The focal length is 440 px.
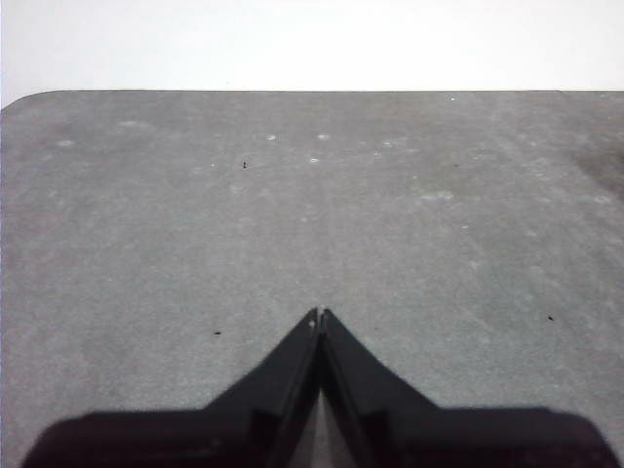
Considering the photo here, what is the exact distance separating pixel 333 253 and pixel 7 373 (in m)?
0.217

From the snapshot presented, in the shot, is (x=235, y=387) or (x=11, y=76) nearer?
(x=235, y=387)

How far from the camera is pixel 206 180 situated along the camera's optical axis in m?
0.434

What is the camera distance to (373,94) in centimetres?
67.7

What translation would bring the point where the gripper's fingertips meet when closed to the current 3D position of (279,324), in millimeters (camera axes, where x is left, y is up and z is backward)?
(25, -30, -147)

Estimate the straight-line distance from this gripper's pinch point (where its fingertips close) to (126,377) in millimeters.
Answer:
162

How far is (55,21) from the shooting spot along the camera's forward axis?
599 mm

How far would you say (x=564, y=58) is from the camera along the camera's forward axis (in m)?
0.688

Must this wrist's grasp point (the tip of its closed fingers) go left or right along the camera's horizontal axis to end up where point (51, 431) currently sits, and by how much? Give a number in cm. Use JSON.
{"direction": "left", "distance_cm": 3.3}

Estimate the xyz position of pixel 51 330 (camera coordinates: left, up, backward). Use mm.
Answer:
(163, -58, -271)

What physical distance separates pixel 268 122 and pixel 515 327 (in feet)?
1.308

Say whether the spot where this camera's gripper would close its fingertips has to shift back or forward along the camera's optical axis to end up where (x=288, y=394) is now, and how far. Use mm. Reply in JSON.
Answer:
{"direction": "back", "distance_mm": 49}

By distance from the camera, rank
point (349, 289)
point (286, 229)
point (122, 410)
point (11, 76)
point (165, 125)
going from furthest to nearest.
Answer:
point (11, 76) → point (165, 125) → point (286, 229) → point (349, 289) → point (122, 410)

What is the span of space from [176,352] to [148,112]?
0.426 metres

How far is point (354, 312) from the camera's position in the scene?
0.291m

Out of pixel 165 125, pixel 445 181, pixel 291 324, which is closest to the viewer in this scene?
pixel 291 324

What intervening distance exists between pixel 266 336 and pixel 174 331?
0.057m

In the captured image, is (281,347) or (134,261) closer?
(281,347)

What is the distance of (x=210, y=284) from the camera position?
309 mm

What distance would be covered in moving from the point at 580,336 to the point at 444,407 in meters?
0.111

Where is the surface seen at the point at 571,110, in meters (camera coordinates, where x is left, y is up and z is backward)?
(-0.361, 0.177, -0.636)

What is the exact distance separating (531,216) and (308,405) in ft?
1.154

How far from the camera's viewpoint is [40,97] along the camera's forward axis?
0.625m

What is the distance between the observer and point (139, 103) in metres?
0.612

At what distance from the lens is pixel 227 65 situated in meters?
0.652

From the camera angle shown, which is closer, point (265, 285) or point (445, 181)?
point (265, 285)

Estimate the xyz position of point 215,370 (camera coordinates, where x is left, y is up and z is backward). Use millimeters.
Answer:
(58, -76, -249)
